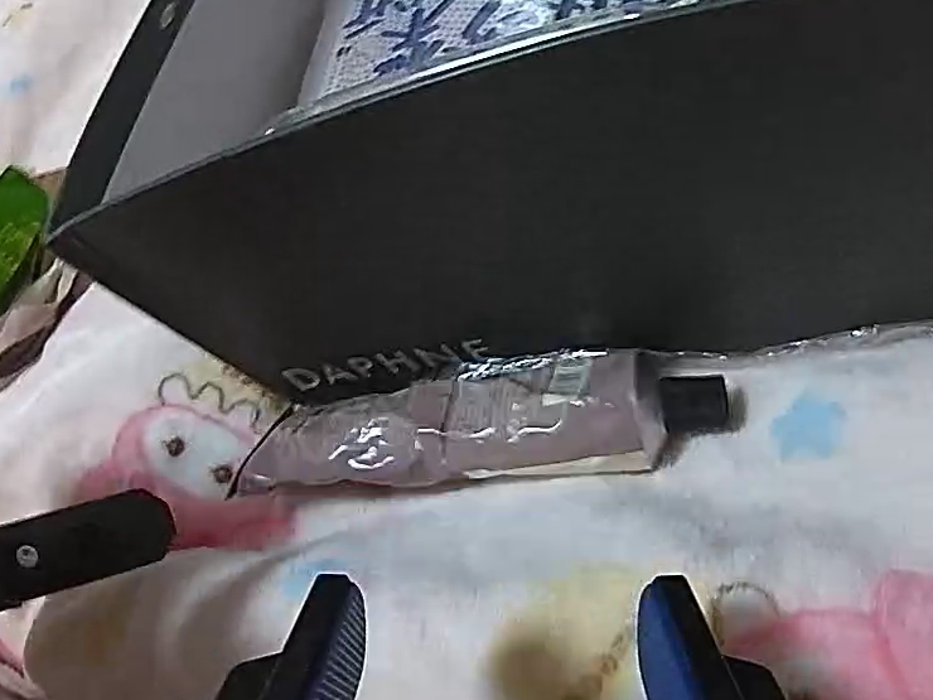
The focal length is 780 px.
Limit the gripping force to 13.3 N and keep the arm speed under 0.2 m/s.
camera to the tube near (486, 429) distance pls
20.1 centimetres
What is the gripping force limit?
The gripping force limit is 13.3 N.
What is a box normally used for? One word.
Storage
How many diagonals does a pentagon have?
A pentagon has five diagonals.
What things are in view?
A dark box with a patterned item inside, a pinkish tube with a black cap, a patterned cloth, something green at the left edge, and the gripper's jaws are in view.
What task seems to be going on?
The gripper seems to be reaching to pick up the tube lying beside the dark box.
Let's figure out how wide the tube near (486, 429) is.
3.0 centimetres
